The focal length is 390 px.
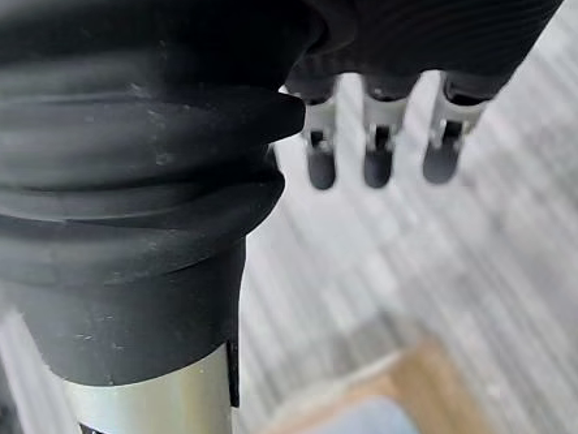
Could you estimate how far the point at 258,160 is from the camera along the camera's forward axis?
0.223 feet

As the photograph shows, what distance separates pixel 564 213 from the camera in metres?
0.479

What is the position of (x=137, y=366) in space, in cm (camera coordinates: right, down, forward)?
(-2.9, 2.9, 7.9)

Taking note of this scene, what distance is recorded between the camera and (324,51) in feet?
0.266

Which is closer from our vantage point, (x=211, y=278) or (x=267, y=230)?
(x=211, y=278)

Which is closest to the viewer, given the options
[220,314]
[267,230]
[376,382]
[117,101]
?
[117,101]

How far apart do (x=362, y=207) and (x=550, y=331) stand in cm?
30.9

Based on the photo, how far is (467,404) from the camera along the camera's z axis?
1.774 ft

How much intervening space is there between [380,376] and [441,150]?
409mm

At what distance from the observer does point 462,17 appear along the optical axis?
0.076 metres

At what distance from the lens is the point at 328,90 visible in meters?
0.117

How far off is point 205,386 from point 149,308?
0.032m

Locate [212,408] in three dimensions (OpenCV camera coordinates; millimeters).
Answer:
(-17, 45, 94)

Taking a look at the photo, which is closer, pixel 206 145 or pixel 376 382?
pixel 206 145

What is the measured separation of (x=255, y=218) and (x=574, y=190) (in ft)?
1.805

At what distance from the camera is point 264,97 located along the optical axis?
0.063 meters

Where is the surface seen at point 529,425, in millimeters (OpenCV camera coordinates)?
(321, 278, 496)

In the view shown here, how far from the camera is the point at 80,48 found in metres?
0.048

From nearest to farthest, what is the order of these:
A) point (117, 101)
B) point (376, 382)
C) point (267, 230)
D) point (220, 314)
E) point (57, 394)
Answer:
point (117, 101) → point (220, 314) → point (376, 382) → point (267, 230) → point (57, 394)

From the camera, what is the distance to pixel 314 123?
5.40 inches

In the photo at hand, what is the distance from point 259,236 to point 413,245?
0.300 m

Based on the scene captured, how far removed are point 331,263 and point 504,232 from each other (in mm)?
274

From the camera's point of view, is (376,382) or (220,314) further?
(376,382)
